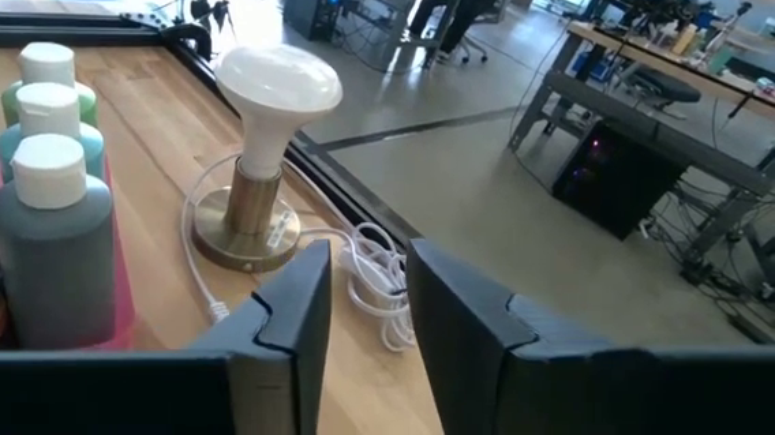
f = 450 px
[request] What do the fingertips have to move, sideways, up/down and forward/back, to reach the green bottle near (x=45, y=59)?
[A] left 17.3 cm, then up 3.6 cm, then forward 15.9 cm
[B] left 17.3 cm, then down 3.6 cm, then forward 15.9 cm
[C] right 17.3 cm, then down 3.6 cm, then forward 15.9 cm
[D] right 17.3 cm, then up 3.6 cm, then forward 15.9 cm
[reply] A
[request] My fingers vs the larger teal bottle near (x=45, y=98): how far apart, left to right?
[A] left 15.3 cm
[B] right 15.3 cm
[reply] A
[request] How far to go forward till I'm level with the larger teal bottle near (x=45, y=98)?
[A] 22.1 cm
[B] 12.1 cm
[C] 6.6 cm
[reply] B
